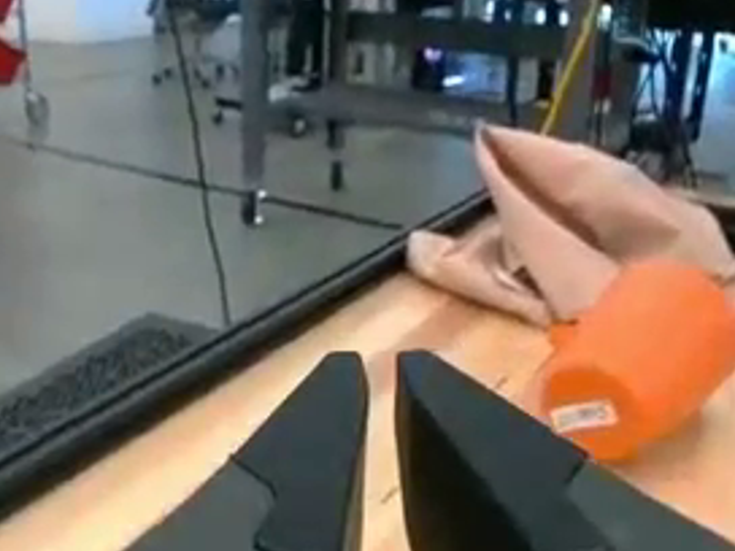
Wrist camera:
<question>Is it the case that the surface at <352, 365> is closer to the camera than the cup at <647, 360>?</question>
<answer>yes</answer>
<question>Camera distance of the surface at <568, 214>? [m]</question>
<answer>about 0.599 metres</answer>
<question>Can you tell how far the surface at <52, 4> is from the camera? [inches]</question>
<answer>about 200.1 inches</answer>
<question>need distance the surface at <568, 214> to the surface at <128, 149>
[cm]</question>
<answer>about 351.5 centimetres</answer>
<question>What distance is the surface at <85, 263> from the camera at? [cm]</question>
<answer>about 283.6 centimetres</answer>
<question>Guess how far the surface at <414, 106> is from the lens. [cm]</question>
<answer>about 303.8 centimetres</answer>
